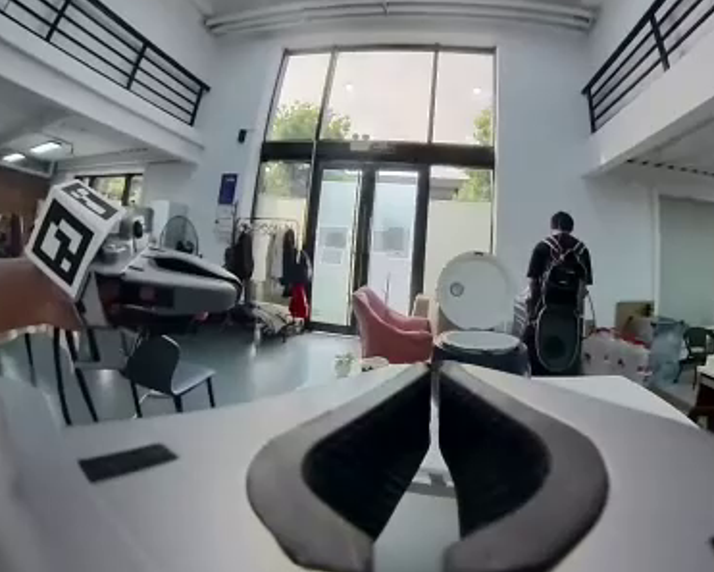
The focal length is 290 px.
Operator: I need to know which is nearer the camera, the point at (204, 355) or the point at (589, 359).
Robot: The point at (589, 359).
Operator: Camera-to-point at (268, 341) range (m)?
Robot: 3.74 m.
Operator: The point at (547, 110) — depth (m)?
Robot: 2.84 m.
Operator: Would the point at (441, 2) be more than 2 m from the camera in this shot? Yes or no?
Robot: Yes.
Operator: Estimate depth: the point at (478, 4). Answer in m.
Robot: 2.59 m.
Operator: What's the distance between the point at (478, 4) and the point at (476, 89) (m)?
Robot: 1.27 m.
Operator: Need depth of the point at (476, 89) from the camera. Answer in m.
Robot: 3.33 m.
